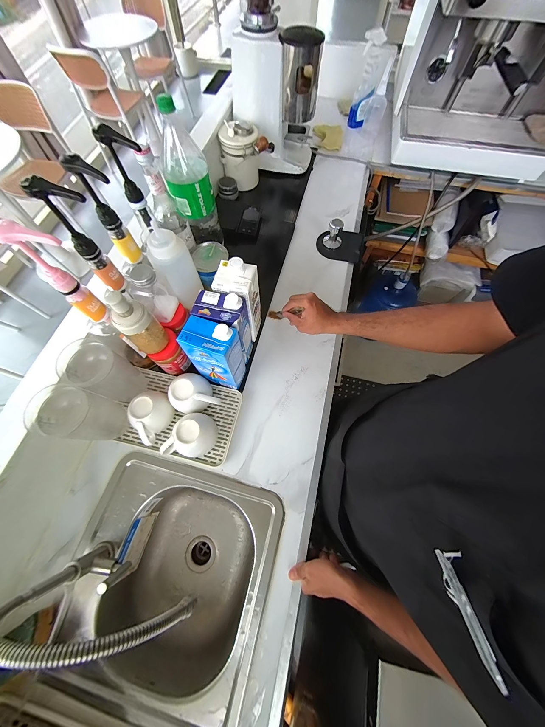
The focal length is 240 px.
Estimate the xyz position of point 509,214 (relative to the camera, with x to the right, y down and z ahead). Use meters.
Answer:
(1.186, -0.745, 1.218)

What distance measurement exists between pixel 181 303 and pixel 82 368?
0.23m

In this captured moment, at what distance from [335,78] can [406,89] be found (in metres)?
0.37

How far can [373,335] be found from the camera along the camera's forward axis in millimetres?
468

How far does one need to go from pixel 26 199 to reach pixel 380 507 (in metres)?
2.33

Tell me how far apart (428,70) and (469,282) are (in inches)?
34.67

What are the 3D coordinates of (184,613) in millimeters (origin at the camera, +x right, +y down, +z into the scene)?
(-119, 338, 329)

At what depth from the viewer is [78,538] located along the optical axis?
47.8 cm

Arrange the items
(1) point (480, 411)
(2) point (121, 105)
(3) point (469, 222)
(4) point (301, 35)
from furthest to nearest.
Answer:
1. (2) point (121, 105)
2. (3) point (469, 222)
3. (4) point (301, 35)
4. (1) point (480, 411)

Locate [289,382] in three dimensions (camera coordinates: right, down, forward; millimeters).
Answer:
(42, 47, 606)

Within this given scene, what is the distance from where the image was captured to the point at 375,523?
31.5cm

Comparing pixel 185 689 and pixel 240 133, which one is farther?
pixel 240 133

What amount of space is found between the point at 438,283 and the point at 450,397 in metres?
1.35

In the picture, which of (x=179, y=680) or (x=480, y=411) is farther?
(x=179, y=680)

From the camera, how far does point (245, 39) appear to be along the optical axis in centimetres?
61.5

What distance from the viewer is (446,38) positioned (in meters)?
0.65

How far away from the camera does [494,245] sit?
1.14m

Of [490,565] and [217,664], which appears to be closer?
[490,565]

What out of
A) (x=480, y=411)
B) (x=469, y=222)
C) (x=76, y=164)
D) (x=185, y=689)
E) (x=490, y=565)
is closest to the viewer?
(x=490, y=565)

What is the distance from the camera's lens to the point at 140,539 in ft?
1.77

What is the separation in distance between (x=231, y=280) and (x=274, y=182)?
698 mm

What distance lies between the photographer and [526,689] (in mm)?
151

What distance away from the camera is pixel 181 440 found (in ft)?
1.59
